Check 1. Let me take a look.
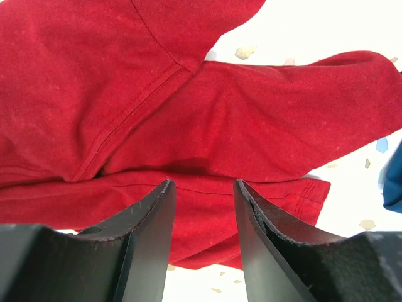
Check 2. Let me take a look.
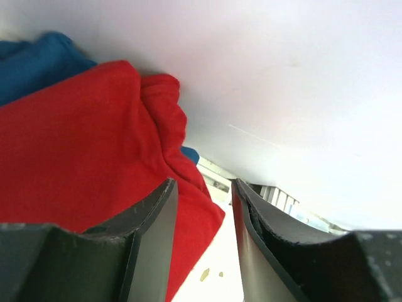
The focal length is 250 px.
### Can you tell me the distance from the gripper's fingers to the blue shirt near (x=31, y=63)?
15.5 centimeters.

